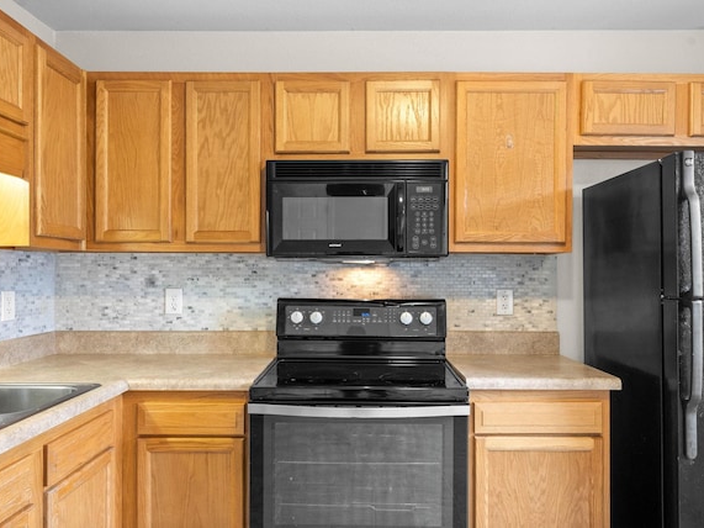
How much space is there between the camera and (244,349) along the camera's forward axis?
2.50 meters

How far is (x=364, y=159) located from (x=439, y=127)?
0.34 metres

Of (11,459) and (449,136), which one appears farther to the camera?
(449,136)

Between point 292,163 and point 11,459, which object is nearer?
point 11,459

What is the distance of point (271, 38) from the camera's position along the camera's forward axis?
2497 millimetres

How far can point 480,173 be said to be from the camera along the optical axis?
7.11 ft

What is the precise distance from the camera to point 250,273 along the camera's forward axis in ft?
8.25

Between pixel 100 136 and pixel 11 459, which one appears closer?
pixel 11 459

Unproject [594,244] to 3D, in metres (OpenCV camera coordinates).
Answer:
(1.07, -0.08, 2.34)

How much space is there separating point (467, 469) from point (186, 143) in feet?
5.48

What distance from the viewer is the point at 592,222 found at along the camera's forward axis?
236 centimetres

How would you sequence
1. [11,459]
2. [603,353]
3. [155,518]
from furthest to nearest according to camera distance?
1. [603,353]
2. [155,518]
3. [11,459]

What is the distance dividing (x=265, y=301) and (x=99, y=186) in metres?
0.86

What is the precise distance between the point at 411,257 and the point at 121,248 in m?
1.19

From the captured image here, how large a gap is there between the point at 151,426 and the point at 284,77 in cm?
145

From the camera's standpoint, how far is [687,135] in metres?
2.17

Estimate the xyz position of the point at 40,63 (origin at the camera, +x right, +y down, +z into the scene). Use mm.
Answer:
(-1089, -700, 1865)

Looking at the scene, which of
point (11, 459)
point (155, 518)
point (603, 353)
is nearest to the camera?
point (11, 459)

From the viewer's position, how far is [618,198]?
2.10 metres

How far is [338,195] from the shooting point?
83.7 inches

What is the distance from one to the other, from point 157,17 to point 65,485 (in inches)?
75.4

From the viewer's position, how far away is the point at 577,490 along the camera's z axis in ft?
6.29

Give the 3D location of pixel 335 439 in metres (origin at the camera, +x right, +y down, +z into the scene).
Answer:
(-0.06, 0.61, 1.86)
